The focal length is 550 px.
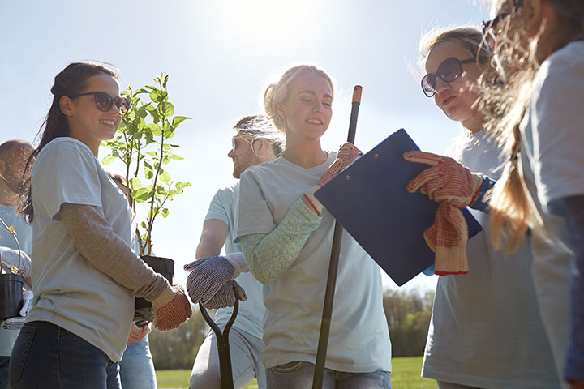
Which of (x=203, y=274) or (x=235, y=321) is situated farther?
(x=235, y=321)

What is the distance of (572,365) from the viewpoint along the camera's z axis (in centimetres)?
99

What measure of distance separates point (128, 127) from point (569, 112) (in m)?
2.70

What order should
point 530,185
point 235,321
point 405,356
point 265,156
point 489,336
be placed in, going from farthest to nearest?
point 405,356 > point 265,156 > point 235,321 > point 489,336 > point 530,185

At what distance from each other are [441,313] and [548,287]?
934 millimetres

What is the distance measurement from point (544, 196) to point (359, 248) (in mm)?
1508

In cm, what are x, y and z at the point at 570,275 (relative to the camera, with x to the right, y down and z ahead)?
(61, 18, 120)

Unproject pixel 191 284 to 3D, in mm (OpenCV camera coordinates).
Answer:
(-484, 433, 2635)

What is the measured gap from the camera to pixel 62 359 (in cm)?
206

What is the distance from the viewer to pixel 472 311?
2.03 m

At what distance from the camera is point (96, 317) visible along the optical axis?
2.19 m

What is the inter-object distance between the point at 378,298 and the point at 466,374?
2.28 ft

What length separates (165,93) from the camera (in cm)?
340

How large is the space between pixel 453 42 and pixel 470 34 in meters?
0.09

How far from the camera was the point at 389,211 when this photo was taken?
203cm

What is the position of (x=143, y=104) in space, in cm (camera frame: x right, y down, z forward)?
(-90, -55, 334)

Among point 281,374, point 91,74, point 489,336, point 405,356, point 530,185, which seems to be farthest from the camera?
point 405,356

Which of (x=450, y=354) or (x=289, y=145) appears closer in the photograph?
(x=450, y=354)

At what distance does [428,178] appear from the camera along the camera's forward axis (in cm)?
185

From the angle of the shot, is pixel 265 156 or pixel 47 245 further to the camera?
pixel 265 156

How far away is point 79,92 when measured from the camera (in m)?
2.74

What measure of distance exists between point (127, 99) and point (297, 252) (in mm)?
1451

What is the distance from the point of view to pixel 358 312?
96.7 inches
